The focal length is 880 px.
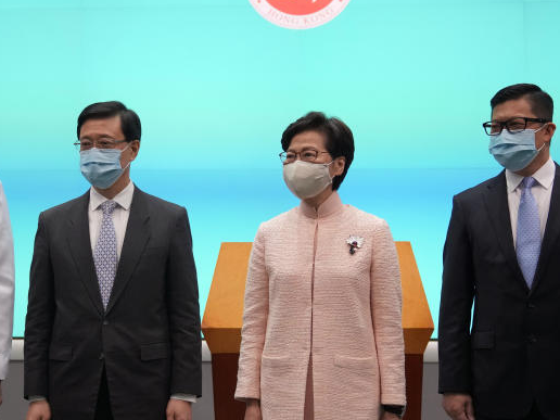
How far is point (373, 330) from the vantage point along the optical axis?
2.59 meters

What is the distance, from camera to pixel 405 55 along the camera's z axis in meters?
5.35

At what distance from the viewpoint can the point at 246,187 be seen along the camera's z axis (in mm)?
5338

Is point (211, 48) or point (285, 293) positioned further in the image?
point (211, 48)

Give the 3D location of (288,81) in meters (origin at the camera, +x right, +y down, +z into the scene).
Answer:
(0.05, -0.77, 5.33)

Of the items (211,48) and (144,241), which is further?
(211,48)

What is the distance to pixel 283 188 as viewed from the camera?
17.6ft

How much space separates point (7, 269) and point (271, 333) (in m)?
0.86

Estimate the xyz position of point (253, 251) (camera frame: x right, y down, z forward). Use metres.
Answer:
(-0.08, 0.13, 2.70)

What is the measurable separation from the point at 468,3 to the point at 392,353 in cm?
334

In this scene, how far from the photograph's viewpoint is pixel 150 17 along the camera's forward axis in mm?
5355

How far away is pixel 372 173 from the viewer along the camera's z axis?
535 cm

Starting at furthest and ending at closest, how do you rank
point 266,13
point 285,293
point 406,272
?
point 266,13 > point 406,272 > point 285,293

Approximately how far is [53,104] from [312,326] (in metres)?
3.29

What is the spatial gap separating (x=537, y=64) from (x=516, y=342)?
303 centimetres

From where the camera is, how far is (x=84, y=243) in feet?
8.77

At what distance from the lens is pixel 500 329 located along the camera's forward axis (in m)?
2.73

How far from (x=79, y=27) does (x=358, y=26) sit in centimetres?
170

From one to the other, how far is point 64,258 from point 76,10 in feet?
10.1

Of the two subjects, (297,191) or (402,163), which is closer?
(297,191)

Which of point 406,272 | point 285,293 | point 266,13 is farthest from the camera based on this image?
point 266,13

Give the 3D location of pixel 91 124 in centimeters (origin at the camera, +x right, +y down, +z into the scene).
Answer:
(-59, -27, 274)

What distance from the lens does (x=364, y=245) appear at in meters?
2.57
